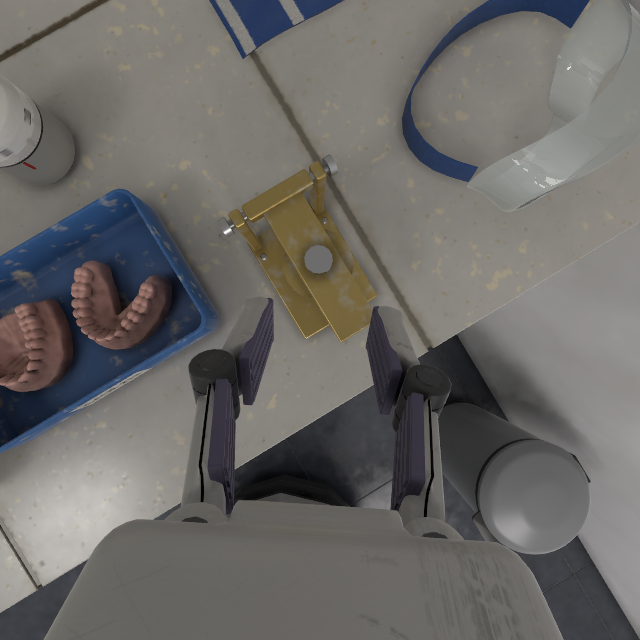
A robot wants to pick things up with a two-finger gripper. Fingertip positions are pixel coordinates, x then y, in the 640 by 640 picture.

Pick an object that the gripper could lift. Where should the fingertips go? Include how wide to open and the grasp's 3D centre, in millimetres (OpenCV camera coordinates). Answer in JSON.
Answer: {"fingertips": [[393, 174], [439, 143]], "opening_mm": 48, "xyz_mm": [82, -138, 259]}

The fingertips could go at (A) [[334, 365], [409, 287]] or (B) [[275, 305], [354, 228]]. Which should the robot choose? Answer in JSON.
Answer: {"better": "B", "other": "off_balance"}

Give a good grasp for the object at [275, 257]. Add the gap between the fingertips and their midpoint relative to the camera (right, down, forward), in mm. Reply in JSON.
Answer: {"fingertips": [[258, 282], [359, 227]], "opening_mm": 88, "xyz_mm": [-8, -49, 229]}

